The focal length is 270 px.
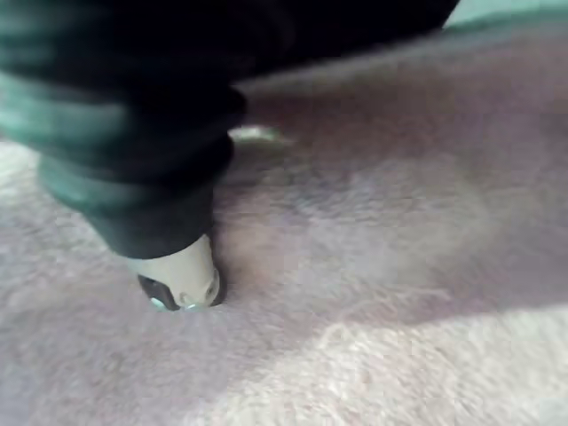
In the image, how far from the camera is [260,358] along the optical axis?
0.104m

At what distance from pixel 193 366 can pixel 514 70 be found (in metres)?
0.181

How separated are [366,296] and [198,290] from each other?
6.3cm

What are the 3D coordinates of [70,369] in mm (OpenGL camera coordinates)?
(-77, -55, -99)

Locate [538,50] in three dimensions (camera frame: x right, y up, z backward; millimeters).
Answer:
(113, 75, -112)

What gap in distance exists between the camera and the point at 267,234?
9.7 centimetres

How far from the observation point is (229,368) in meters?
0.104

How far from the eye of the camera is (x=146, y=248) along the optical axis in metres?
0.067

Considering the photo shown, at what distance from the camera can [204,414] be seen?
0.103m

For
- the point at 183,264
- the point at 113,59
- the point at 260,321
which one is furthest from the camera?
the point at 260,321

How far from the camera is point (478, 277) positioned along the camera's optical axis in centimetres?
11.1

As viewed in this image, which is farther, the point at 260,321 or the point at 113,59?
the point at 260,321

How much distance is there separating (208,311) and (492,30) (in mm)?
165

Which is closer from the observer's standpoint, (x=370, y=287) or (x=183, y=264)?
(x=183, y=264)

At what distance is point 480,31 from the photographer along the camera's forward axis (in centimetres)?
11.1

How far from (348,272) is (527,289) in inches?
3.26

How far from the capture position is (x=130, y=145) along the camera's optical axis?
47 millimetres

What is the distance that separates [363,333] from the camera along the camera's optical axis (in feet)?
0.342

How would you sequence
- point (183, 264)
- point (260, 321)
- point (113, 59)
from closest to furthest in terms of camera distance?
1. point (113, 59)
2. point (183, 264)
3. point (260, 321)

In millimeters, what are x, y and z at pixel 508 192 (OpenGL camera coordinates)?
(99, 13, -114)

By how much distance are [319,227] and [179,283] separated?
0.051m

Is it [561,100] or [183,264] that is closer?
[183,264]

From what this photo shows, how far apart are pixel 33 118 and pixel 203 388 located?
10.2 cm
